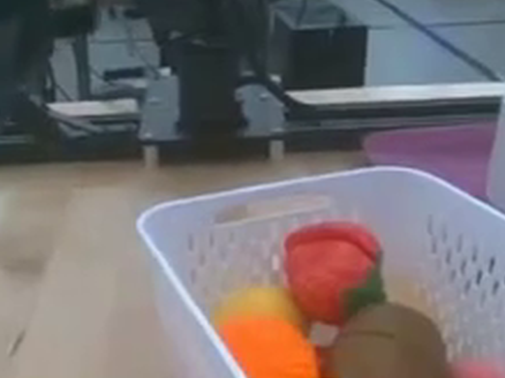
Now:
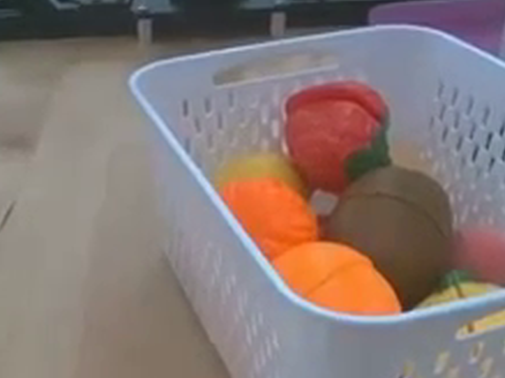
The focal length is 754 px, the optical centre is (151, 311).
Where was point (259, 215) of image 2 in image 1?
[260, 352]
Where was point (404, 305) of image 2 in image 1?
out of view
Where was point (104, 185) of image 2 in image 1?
[112, 310]
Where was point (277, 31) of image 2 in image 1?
[276, 156]
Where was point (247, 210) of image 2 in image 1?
[249, 347]
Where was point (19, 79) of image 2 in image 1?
[31, 203]
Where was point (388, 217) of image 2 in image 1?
[384, 354]
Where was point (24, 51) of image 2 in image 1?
[36, 176]
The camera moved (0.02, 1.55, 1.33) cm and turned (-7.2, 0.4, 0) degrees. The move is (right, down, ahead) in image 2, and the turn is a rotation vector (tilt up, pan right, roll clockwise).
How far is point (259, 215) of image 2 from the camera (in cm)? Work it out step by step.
Match in image 1: (260, 352)
Lens distortion: small
With the camera's turn undone = (260, 352) rotated by (7.2, -0.4, 0) degrees = (255, 257)
Shift in y = 257 - 215 = 42 px
Pixels from centre = 257 - 311 = -54 px
Depth = (focal length * move down - pixels from centre * move ahead) / shift = (754 * 1.55 - (-54) * 1.33) / 42 = (1168.7 - (-71.82)) / 42 = 1240.52 / 42 = 29.5 cm
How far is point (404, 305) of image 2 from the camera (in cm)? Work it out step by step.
Match in image 1: out of view, so can't triangulate
Depth ≈ 28.4 cm
